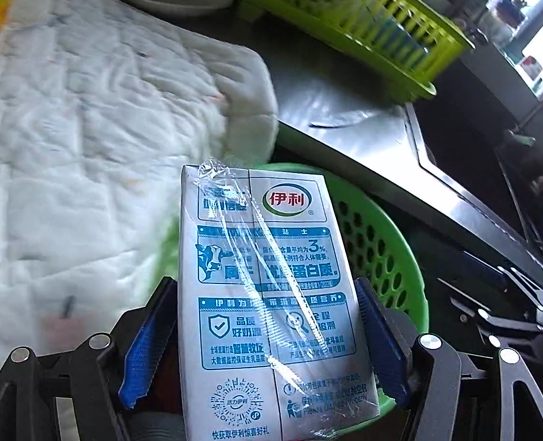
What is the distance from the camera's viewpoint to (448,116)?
26.15 inches

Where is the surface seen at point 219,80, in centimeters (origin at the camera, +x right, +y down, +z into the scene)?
(-5.1, -13.8, 27.0)

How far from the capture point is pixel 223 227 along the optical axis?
10.6 centimetres

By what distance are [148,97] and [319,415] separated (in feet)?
0.827

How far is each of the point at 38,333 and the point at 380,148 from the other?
0.389m

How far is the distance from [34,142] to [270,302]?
0.201 meters

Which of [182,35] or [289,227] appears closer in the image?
[289,227]

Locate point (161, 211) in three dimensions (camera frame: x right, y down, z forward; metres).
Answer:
(-0.078, -0.006, 0.201)

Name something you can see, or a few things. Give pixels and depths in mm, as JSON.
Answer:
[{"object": "milk carton", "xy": [263, 303], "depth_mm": 96}, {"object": "quilt", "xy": [45, 125], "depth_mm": 170}]

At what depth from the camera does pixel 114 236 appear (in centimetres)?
16.5

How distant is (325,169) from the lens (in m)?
0.331

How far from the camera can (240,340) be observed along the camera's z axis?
88mm

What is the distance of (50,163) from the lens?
6.36 inches

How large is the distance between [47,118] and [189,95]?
0.128 meters

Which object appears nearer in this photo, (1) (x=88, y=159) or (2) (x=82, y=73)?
(1) (x=88, y=159)

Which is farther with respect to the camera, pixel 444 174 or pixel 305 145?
pixel 444 174

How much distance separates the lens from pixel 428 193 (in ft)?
1.177

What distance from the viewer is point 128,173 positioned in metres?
0.187
